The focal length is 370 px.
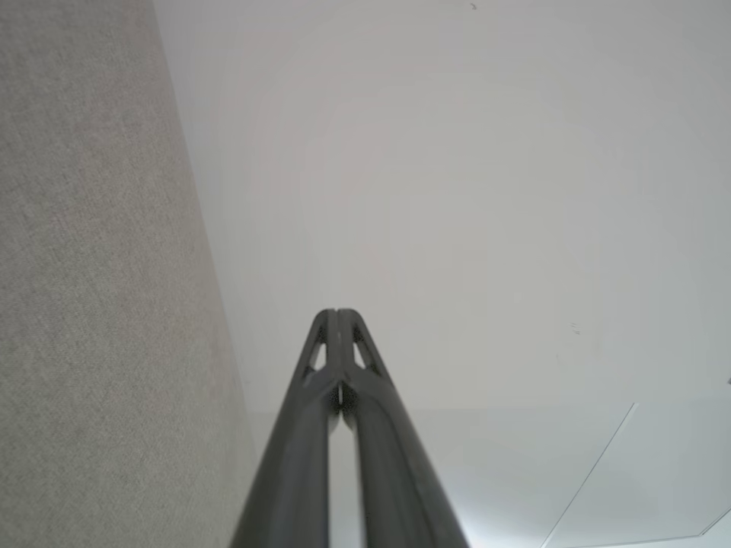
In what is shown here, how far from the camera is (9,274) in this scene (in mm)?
141

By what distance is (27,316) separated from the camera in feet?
0.491

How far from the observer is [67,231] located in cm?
17.3

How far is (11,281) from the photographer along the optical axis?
14.2 centimetres

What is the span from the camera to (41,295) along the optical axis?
6.20 inches

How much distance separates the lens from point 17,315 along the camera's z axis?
14.5 centimetres

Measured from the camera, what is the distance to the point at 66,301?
172 mm
